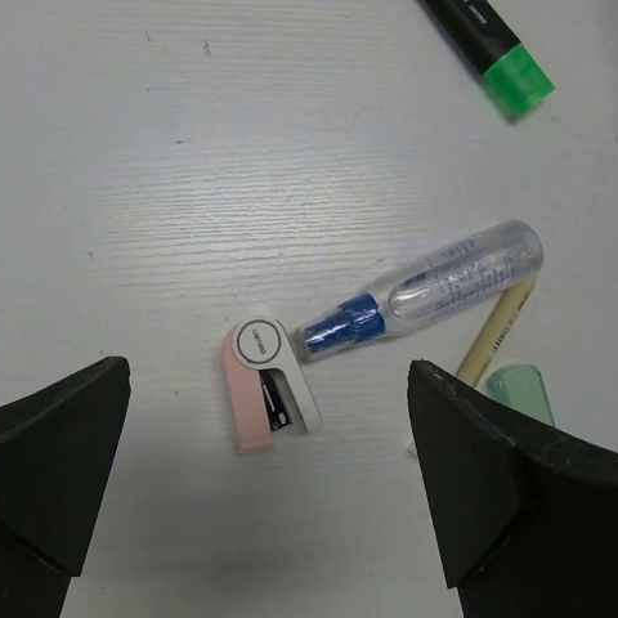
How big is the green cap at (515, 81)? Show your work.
True size ≈ 3.3 cm
Endpoints: (498, 59), (535, 107)
Apparent size = sqrt((535 - 498)^2 + (107 - 59)^2) = 61 px
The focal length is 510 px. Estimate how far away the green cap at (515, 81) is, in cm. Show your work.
Depth = focal length * true size / apparent size = 510 * 3.3 / 61 = 27.6 cm
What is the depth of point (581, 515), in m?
0.061
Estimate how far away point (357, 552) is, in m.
0.267
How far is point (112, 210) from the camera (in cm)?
25.8
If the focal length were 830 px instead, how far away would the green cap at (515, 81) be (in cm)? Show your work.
Depth = focal length * true size / apparent size = 830 * 3.3 / 61 = 44.9 cm
